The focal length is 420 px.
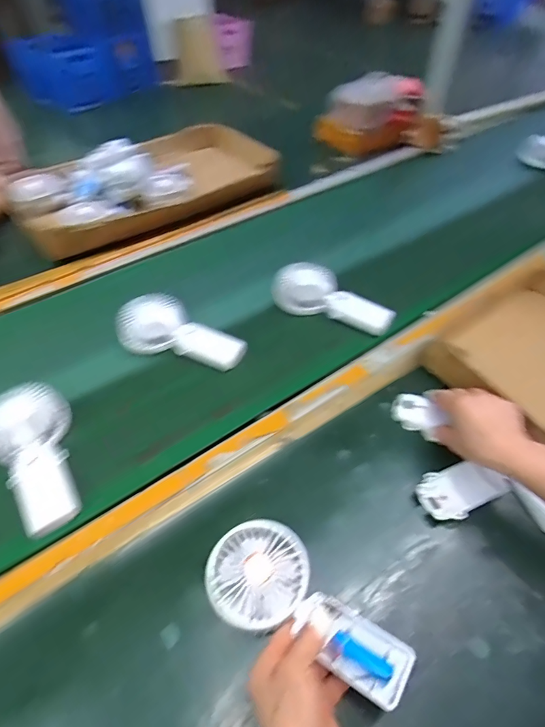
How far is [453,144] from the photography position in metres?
1.122

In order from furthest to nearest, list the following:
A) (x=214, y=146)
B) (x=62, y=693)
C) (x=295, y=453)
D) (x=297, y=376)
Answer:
1. (x=214, y=146)
2. (x=297, y=376)
3. (x=295, y=453)
4. (x=62, y=693)

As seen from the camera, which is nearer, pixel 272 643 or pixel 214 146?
pixel 272 643

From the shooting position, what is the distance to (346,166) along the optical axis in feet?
3.410

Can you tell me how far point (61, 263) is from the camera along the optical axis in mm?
784

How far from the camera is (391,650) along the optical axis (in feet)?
1.090

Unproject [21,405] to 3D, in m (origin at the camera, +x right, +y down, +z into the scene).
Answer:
(-0.295, 0.049, 0.488)

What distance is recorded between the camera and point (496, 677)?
36.0 centimetres

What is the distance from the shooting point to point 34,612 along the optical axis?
37.6cm

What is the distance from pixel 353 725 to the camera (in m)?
0.335

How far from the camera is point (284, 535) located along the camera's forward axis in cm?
39.3

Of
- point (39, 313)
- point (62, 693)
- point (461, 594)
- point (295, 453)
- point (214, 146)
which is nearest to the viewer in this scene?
point (62, 693)

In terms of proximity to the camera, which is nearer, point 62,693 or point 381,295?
point 62,693

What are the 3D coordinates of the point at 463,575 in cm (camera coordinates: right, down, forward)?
(18.8, 20.9, 40.9)

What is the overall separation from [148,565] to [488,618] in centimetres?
32.6

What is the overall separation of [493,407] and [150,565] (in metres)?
0.390

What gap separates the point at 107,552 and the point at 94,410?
254 mm

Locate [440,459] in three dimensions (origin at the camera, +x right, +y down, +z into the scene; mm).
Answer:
(197, 113, 487)

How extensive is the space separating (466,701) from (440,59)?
1.278 m

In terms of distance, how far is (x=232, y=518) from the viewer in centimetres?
44.9

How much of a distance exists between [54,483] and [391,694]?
37.0 cm

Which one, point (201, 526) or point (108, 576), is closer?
point (108, 576)

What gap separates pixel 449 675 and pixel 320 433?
0.821 feet
